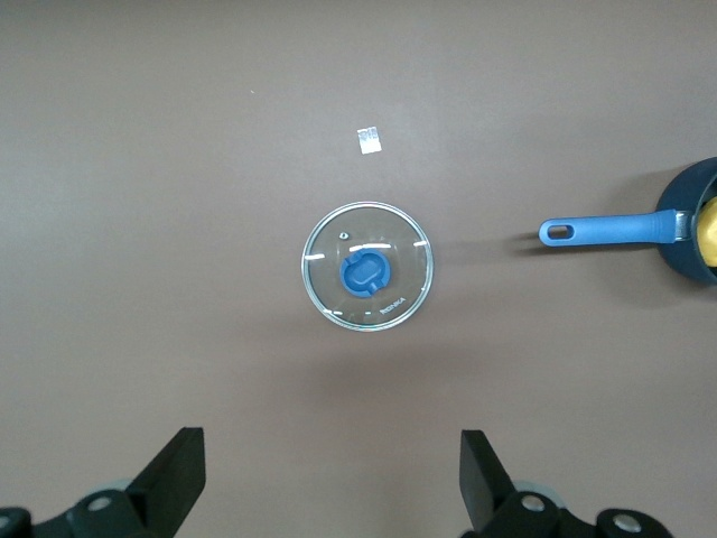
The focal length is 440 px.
the small pale tag @ 368,138 depth value:
54.9 cm.
the pot @ 691,220 depth value:
47.0 cm.
point 430,460 depth value:
61.0 cm.
point 101,220 depth value:
58.1 cm.
point 366,191 depth value:
55.9 cm.
point 623,376 depth value:
58.0 cm.
